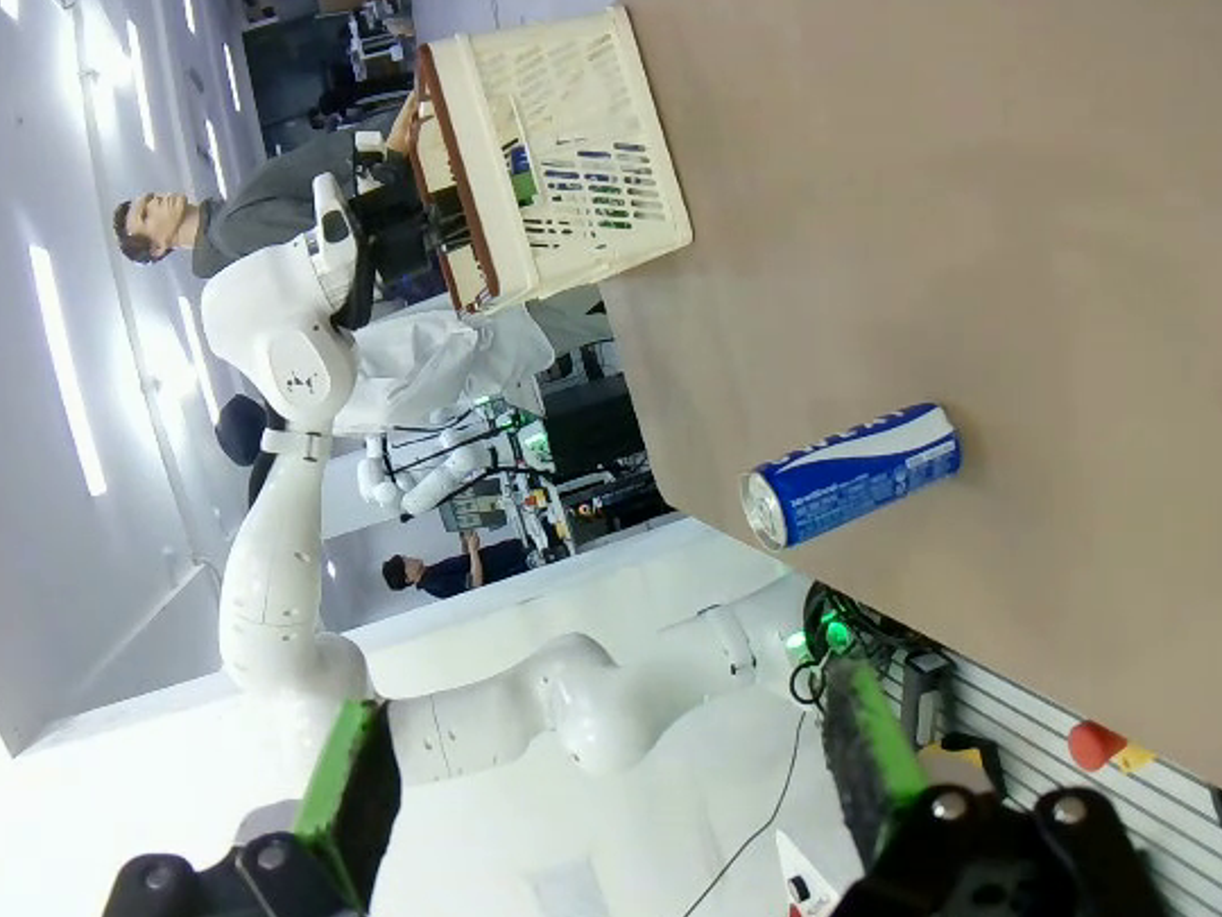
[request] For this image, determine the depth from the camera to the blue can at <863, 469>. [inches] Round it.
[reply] About 18 inches.
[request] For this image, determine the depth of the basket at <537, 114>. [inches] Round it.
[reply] About 28 inches.
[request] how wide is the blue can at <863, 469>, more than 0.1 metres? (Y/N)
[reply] N
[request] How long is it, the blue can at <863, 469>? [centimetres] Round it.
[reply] I'd say 14 centimetres.
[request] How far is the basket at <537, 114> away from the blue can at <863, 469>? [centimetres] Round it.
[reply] ~47 centimetres
